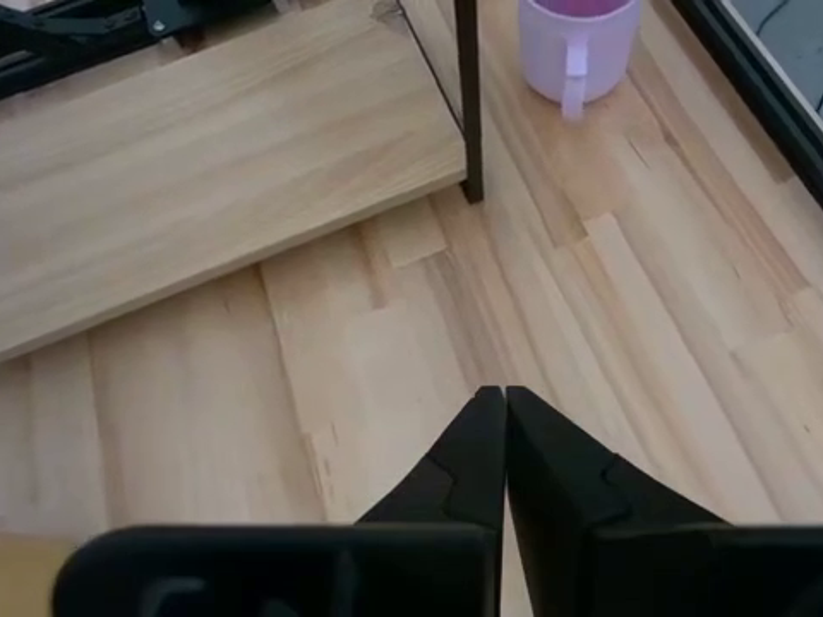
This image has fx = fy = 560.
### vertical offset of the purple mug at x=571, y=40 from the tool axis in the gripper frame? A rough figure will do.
Move 95 millimeters up.

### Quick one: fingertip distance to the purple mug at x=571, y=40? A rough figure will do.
My estimate: 324 millimeters.

